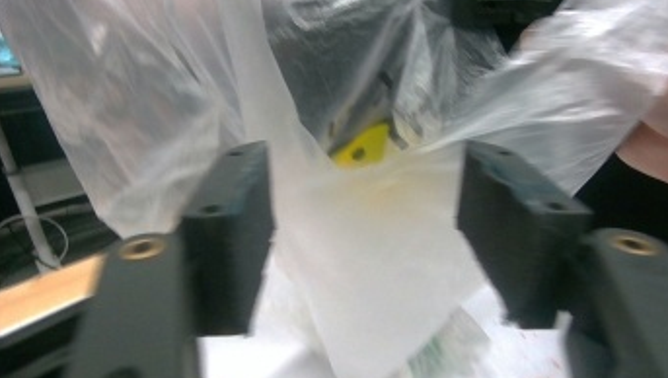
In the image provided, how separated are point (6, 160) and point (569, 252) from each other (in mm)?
1695

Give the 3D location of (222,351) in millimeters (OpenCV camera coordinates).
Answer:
(-91, 135, 347)

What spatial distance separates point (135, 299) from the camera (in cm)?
6.4

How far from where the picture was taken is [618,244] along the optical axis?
0.07m

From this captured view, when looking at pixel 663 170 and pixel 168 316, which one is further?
pixel 663 170

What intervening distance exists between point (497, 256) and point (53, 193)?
1.75 meters

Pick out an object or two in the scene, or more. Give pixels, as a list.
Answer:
- bag [127, 86]

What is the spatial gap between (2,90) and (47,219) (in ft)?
2.36

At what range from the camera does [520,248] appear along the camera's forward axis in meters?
0.08

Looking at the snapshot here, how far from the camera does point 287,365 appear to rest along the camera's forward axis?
1.101 ft

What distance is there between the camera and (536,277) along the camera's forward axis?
0.08 meters

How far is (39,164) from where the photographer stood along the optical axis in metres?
1.46

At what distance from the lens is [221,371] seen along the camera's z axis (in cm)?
33.1

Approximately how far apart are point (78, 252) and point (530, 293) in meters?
1.79

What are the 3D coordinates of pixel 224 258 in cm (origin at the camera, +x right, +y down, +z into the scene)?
(-2.1, 1.3, 8.1)

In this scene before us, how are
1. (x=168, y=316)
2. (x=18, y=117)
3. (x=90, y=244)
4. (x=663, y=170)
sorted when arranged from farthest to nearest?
1. (x=90, y=244)
2. (x=18, y=117)
3. (x=663, y=170)
4. (x=168, y=316)

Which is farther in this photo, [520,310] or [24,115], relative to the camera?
[24,115]

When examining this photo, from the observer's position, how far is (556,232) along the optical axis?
77 millimetres
